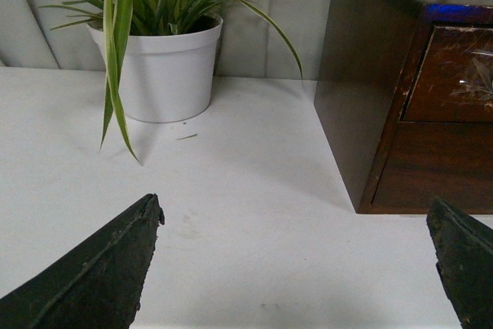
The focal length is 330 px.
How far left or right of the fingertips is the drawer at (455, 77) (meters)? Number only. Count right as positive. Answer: 0.145
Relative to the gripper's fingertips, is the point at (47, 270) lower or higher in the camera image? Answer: lower
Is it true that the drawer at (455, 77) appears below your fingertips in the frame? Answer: no
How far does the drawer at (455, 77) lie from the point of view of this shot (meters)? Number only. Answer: 0.256
